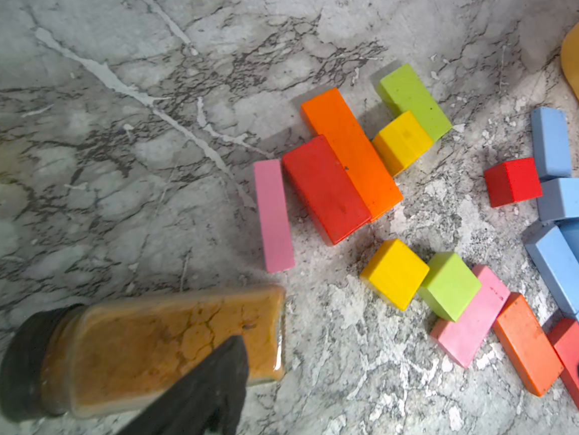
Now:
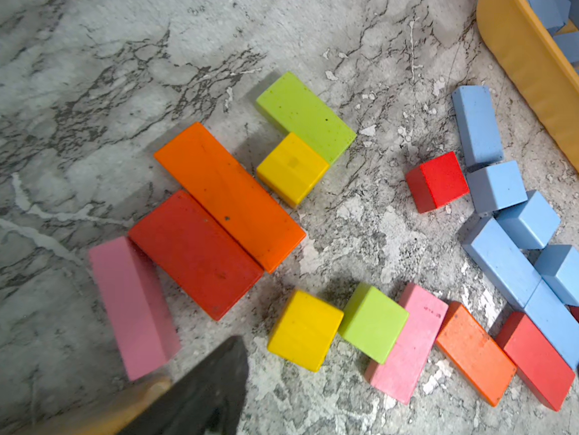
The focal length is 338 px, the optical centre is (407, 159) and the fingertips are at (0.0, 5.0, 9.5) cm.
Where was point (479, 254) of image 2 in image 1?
[541, 255]
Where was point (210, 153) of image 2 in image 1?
[341, 113]
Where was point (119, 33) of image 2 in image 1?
[286, 9]
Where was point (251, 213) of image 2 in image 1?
[365, 169]
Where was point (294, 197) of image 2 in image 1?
[403, 162]
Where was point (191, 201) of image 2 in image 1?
[327, 145]
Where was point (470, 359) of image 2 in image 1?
[524, 346]
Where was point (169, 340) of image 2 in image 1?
[290, 254]
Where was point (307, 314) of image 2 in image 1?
[402, 260]
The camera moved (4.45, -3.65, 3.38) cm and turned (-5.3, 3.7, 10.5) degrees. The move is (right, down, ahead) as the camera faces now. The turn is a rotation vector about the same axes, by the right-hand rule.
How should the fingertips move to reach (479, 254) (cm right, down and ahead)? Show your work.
In image 1: (541, 255)
Lens distortion: small
Without the rotation = (541, 255) rotated by (5.3, -3.7, -10.5) degrees = (526, 198)
Disparity in y = 198 - 254 = -56 px
Pixels from centre = 198 - 159 = 39 px
Depth = (focal length * move down - pixels from centre * move ahead) / disparity = (338 * (-3.65) - 39 * 3.38) / (-56) = (-1233.7 - 131.82) / (-56) = -1365.52 / (-56) = 24.4 cm
Right of the camera: about 5.1 cm
Down from the camera: about 6.4 cm
From the fingertips = (right, down, depth) - fingertips = (5.1, 6.4, 24.4) - (0.0, 5.0, 9.5) = (5.1, 1.4, 14.9) cm
Would closing now pinch that exact spot? no
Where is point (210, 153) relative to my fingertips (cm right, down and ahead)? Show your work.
In image 1: (341, 113)
Lens distortion: small
Without the rotation = (341, 113) rotated by (5.3, -3.7, -10.5) degrees = (306, 95)
Disparity in x = 306 - 210 = 96 px
Pixels from centre = 306 - 407 = -101 px
Depth = (focal length * move right - pixels from centre * move ahead) / disparity = (338 * 4.45 - (-101) * 3.38) / 96 = (1504.1 - (-341.38)) / 96 = 1845.48 / 96 = 19.2 cm
Right of the camera = (x - centre x) * depth / focal length = (210 - 407) * 19.2 / 338 = -11.2 cm
Down from the camera = (y - centre y) * depth / focal length = (153 - 159) * 19.2 / 338 = -0.3 cm
From the fingertips = (right, down, depth) - fingertips = (-11.2, -0.3, 19.2) - (0.0, 5.0, 9.5) = (-11.2, -5.3, 9.7) cm
Would closing now pinch that exact spot? no
